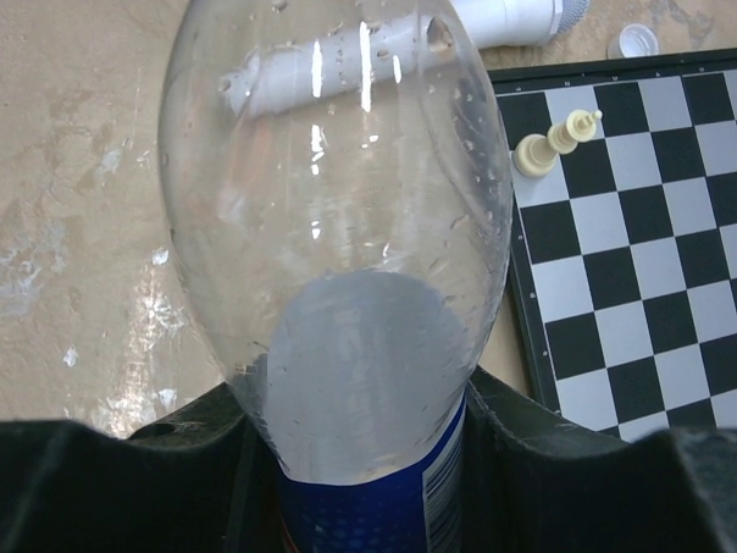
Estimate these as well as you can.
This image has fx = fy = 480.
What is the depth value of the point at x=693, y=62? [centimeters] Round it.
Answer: Depth: 33 cm.
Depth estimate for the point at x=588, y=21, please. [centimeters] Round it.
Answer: That's 34 cm.
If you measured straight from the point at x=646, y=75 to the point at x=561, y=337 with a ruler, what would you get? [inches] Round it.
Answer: Somewhere around 7 in.
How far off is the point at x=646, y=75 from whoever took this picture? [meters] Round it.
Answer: About 0.32 m.
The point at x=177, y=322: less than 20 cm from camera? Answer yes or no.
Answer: no
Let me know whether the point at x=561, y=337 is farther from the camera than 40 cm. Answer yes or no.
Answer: no
